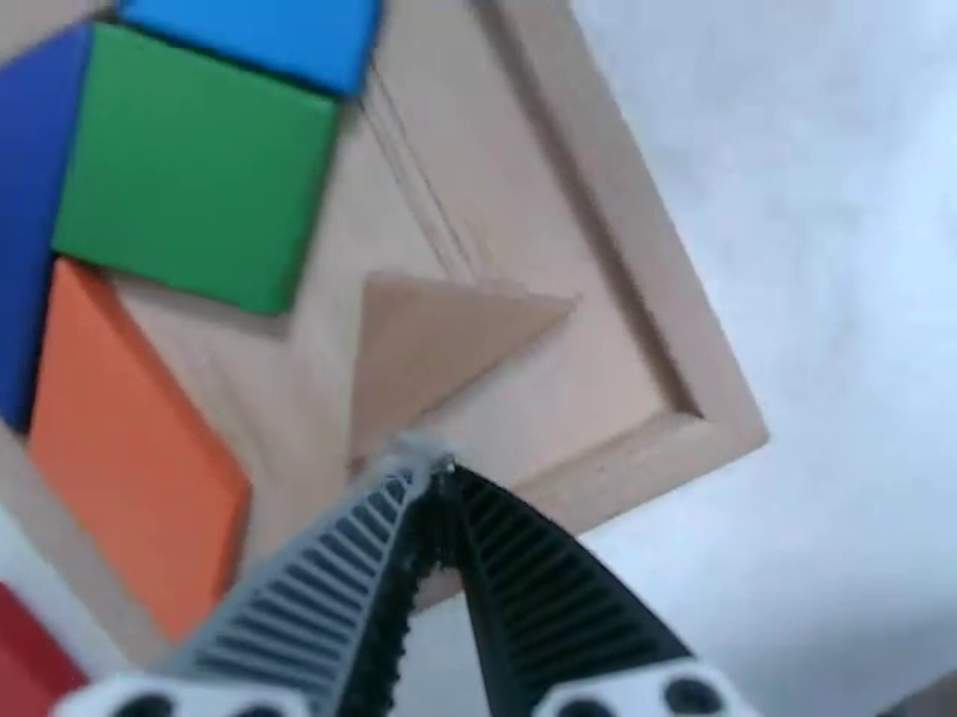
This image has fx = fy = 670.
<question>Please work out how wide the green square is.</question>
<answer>about 38 mm</answer>
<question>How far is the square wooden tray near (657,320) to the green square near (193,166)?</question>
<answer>about 83 mm</answer>
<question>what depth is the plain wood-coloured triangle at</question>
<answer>about 123 mm</answer>
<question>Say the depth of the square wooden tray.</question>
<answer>about 124 mm</answer>
